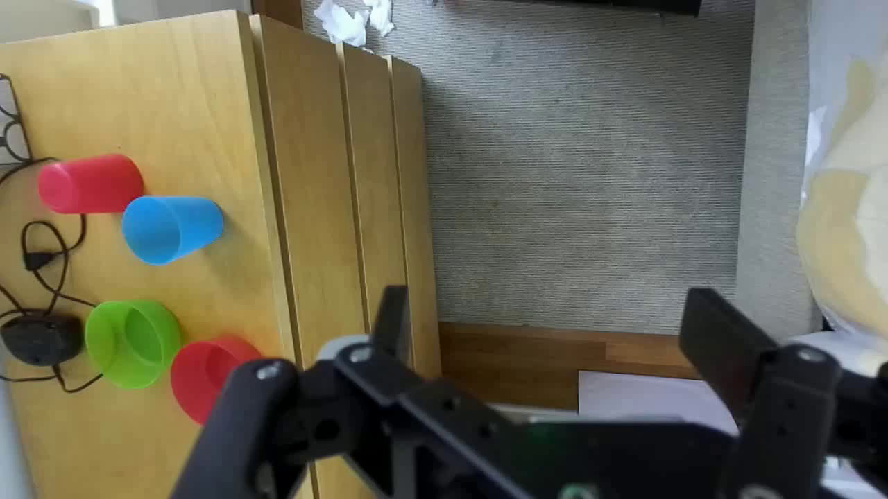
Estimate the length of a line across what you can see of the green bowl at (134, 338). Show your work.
Actual size ≈ 12.4 cm
Edge pixels: (86, 344), (180, 344)
Size in the image = 180 - 86 = 94 px
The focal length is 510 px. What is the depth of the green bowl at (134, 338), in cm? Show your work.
Distance from the camera = focal length × actual size / size in the image = 510 × 12.4 / 94 = 67.3 cm
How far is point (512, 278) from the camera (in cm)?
135.9
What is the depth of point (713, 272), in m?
1.232
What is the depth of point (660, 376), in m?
1.316
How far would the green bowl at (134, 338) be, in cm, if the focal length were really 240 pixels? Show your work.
Distance from the camera = focal length × actual size / size in the image = 240 × 12.4 / 94 = 31.7 cm
